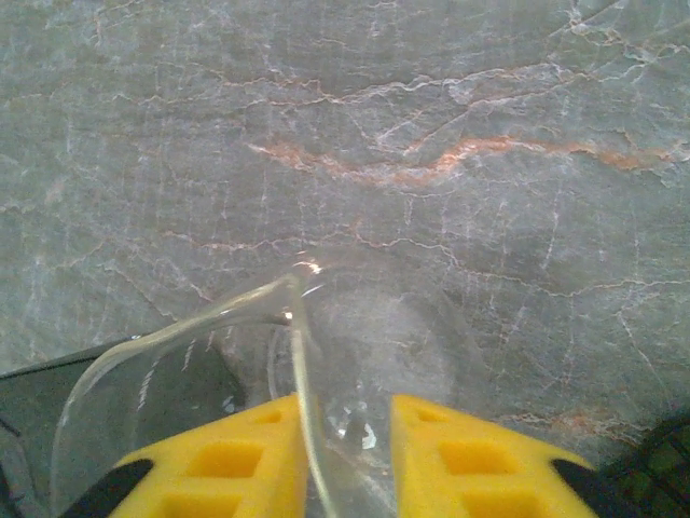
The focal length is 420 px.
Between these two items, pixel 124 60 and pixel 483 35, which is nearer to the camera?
pixel 483 35

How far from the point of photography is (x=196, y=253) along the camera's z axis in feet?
0.723

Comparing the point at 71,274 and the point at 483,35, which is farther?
the point at 71,274

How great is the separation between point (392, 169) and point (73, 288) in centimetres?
20.7

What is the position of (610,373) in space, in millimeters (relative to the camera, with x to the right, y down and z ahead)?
(96, 43, 153)

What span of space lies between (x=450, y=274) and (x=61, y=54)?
0.269 metres

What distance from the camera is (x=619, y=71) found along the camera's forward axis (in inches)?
5.99

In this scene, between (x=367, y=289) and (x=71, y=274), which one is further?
(x=71, y=274)

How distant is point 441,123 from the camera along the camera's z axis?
0.175m

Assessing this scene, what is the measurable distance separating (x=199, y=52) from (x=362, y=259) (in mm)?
142

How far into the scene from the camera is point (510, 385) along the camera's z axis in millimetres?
165

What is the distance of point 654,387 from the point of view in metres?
0.148

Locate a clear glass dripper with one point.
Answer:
(297, 325)

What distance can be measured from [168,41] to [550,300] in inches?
9.07

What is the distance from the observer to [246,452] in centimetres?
7.1

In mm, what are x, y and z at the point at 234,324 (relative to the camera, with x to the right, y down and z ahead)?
(-57, 34, 211)

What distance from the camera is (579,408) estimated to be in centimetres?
15.6

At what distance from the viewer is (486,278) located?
0.553 ft
